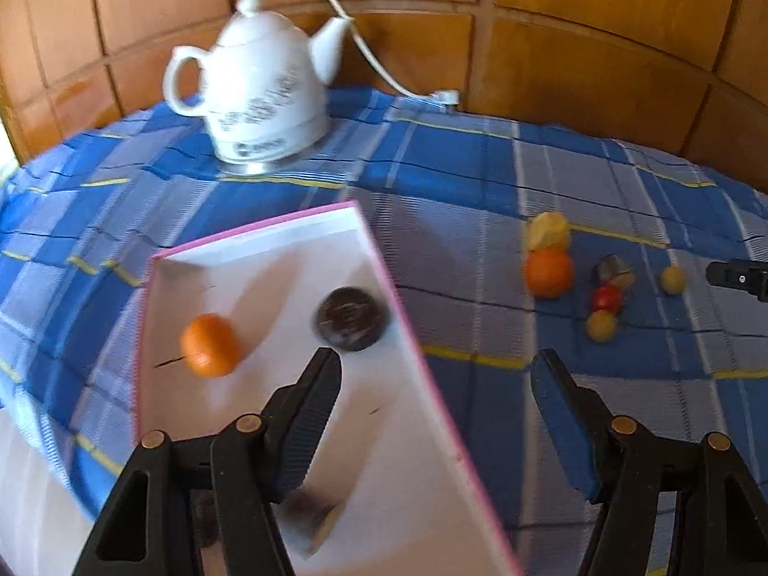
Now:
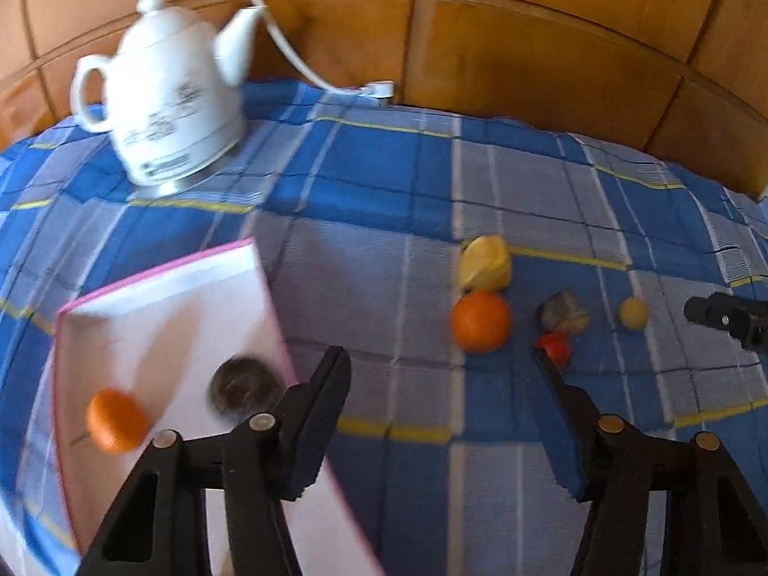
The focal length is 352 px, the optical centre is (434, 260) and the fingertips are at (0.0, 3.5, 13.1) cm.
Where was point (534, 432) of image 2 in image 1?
[596, 366]
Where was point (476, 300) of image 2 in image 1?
[544, 254]
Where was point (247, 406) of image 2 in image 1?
[352, 328]
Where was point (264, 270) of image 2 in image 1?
[367, 227]
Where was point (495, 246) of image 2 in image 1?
[556, 217]
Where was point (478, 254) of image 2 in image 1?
[542, 223]
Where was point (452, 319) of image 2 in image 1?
[523, 273]
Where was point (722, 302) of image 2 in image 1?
[738, 265]
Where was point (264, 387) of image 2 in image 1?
[368, 313]
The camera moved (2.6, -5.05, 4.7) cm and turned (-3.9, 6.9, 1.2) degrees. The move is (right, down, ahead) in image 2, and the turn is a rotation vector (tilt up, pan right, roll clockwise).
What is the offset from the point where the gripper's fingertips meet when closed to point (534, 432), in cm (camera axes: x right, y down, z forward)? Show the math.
Same point in image 1: (596, 366)
Lens distortion: too large to triangulate
Depth ≈ 20.0 cm
Right of the camera ≈ 6.4 cm
Down from the camera ≈ 11.1 cm
Offset = (right, down, depth) - fingertips = (6.4, 11.1, 20.0) - (0.0, 3.5, 13.1) = (6.4, 7.6, 6.9) cm
Between the fingers? no
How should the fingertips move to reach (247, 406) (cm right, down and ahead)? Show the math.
Same point in image 1: (352, 328)
Lens distortion: too large to triangulate
Depth ≈ 15.7 cm
Right of the camera ≈ -10.0 cm
Down from the camera ≈ 7.8 cm
Offset = (right, down, depth) - fingertips = (-10.0, 7.8, 15.7) - (0.0, 3.5, 13.1) = (-10.0, 4.3, 2.6) cm
Between the fingers? no
